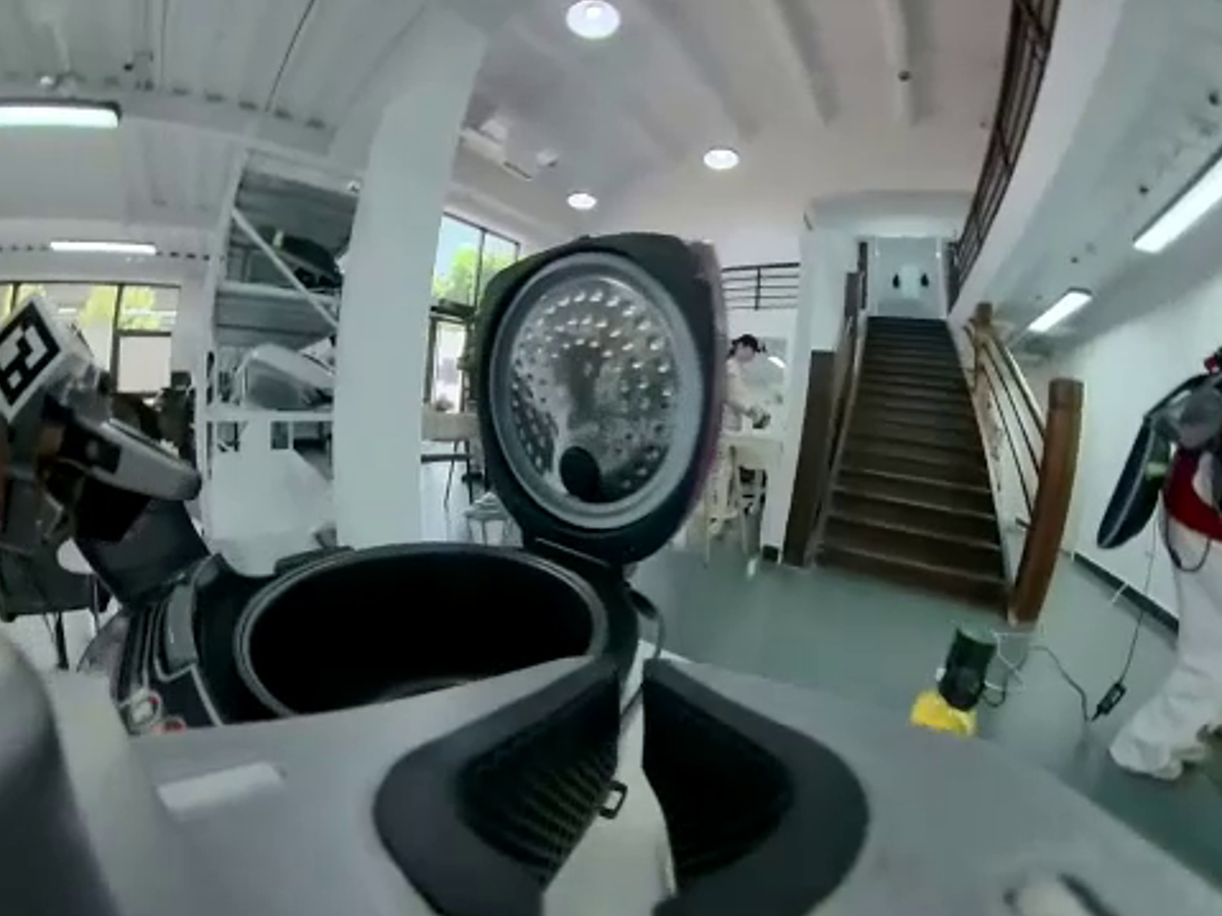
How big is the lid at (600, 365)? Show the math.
True size ≈ 26.3 cm
Opposite edges: (600, 238), (600, 560)
Size in the image = 560 - 238 = 322 px
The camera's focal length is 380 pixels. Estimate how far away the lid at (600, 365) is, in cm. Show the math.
Distance = focal length * true size / size in the image = 380 * 26.3 / 322 = 31.0 cm
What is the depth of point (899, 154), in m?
3.66
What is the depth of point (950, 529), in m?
2.04
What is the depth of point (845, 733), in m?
0.06
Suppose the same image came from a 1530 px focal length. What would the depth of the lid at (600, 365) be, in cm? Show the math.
Distance = focal length * true size / size in the image = 1530 * 26.3 / 322 = 125.0 cm
